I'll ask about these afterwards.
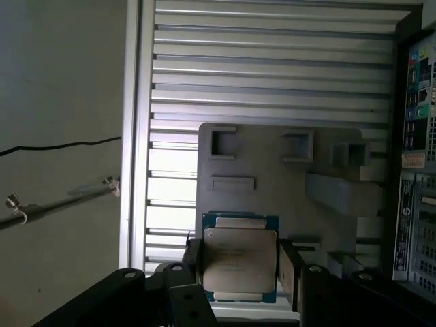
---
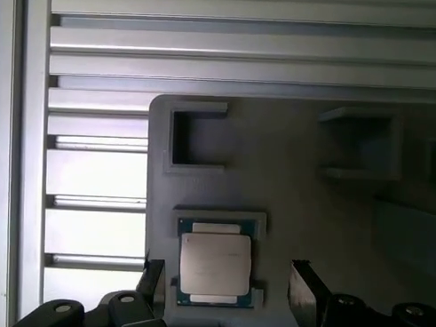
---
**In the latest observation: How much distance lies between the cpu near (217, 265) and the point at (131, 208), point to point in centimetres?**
approx. 6.8cm

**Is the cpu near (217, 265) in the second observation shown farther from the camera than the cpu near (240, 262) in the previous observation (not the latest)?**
yes

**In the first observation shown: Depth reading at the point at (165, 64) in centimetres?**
approx. 36.2cm

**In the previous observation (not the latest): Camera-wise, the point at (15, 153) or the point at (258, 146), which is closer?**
the point at (258, 146)

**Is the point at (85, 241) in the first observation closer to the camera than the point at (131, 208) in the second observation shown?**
no

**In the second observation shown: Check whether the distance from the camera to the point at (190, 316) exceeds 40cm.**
no

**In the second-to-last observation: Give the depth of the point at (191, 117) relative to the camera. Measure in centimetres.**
approx. 36.5cm

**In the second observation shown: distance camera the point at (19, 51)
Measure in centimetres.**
approx. 22.5cm

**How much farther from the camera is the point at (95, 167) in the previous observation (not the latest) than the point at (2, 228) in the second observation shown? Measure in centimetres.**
97.7cm

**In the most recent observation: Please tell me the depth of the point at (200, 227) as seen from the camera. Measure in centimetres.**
approx. 21.2cm

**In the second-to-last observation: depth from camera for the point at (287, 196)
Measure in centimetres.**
approx. 36.0cm

